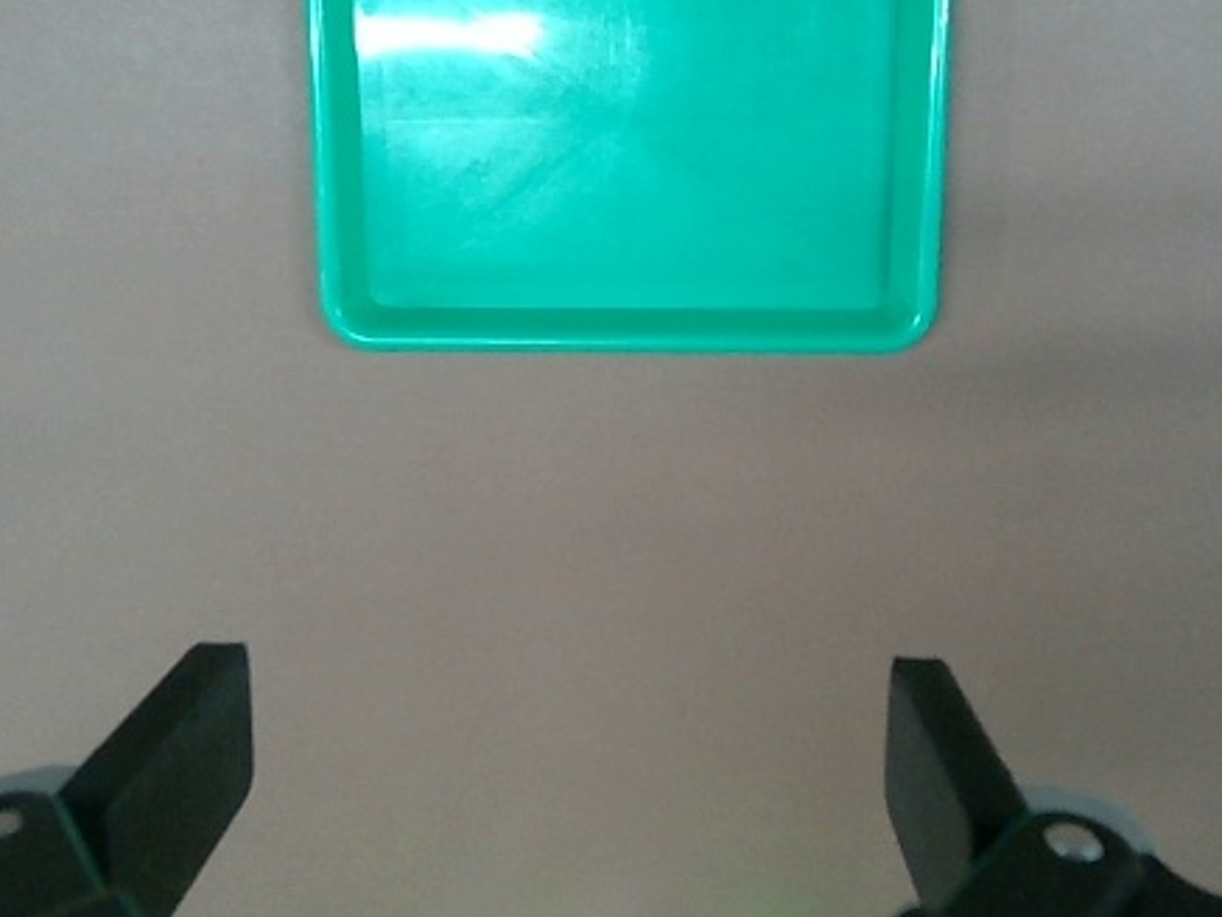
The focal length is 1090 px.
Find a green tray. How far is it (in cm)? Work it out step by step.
Pixel: (633, 118)
Edge pixels: (311, 111), (946, 111)
Size in pixels = 946 - 311 = 635 px
Actual size ≈ 33.7 cm
Distance = focal length * actual size / size in pixels = 1090 * 33.7 / 635 = 57.8 cm
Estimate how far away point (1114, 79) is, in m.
0.590
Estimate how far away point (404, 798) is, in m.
0.679
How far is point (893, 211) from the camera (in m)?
0.601
